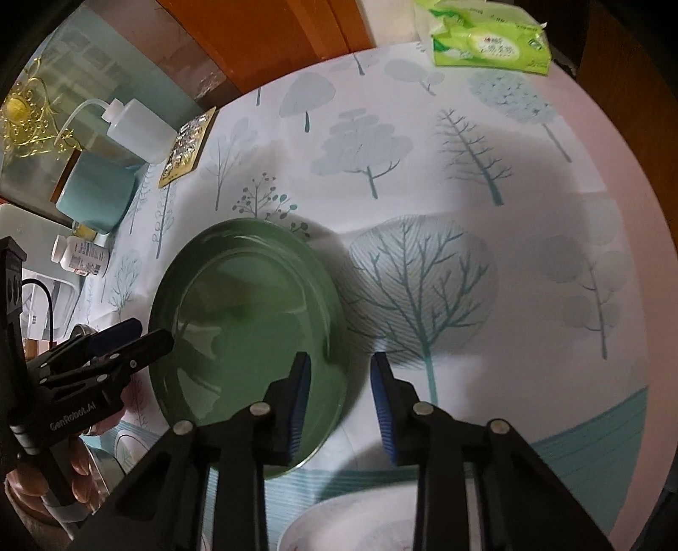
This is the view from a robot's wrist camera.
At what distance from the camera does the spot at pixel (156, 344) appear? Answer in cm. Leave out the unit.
13.4
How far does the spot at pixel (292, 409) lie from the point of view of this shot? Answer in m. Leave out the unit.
0.081
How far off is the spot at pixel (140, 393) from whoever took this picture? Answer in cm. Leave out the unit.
19.5
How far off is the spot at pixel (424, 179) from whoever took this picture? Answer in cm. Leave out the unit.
14.7
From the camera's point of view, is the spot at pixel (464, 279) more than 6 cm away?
yes
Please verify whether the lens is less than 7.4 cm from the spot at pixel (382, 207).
no
